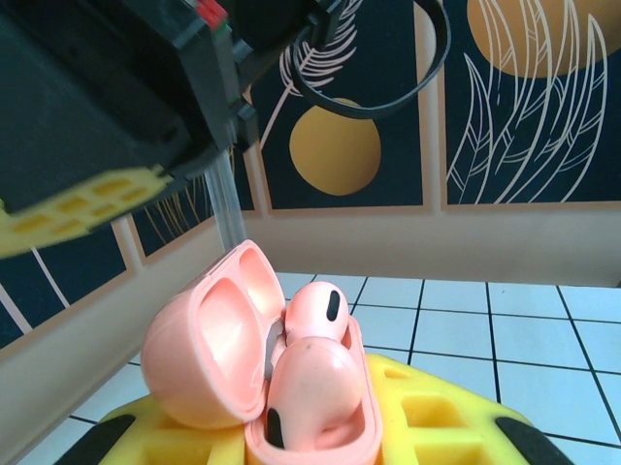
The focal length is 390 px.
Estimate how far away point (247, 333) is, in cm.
7.3
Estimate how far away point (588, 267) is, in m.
0.63
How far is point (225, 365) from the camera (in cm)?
6.2
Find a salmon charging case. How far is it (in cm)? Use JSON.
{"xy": [208, 356], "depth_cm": 5.6}
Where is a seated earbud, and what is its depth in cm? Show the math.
Position in the image: (315, 387)
Opposite edges: (270, 384), (357, 406)
Apparent span = √((357 - 270)² + (406 - 384)²) = 90 px
Actual span ≈ 1.4 cm
Depth = focal length × actual span / apparent span = 390 × 1.4 / 90 = 6.1 cm
